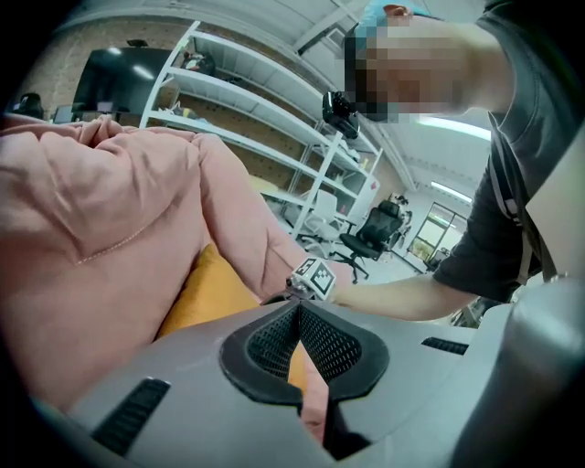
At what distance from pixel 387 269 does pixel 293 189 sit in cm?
294.9

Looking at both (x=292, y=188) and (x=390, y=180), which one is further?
(x=390, y=180)

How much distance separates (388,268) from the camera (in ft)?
10.362

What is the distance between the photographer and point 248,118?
1481mm

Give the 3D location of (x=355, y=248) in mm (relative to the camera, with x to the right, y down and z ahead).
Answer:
(738, 184, 1608)

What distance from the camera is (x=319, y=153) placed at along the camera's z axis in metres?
2.153

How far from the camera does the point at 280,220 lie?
82.58 inches

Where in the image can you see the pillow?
[206, 292]

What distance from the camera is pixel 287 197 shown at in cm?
171.6

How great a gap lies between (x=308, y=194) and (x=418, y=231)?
5021 mm

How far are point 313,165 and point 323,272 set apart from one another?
7.788 feet

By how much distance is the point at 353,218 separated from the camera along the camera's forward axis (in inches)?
100.49

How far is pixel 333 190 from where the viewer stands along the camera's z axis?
275.4 cm

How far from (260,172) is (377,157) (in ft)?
6.669

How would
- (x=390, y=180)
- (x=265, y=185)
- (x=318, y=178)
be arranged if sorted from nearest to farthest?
(x=265, y=185)
(x=318, y=178)
(x=390, y=180)

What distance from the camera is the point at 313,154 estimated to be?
215.7 centimetres

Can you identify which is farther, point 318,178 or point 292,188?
point 292,188

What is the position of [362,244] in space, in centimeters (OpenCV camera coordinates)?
(94.3, 15.9, 181.3)
